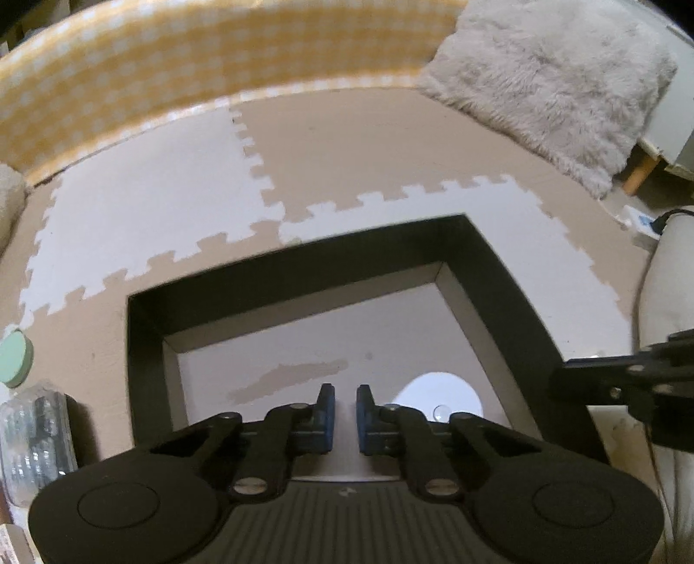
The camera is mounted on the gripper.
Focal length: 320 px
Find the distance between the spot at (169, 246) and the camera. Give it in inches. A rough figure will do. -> Around 10 inches.
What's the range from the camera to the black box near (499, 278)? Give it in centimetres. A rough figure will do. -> About 17 centimetres.
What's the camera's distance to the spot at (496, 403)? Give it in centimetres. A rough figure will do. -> I'd estimate 19 centimetres.
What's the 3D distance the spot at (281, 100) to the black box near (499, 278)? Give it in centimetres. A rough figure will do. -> My estimate is 42 centimetres.
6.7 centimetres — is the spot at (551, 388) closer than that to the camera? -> nope
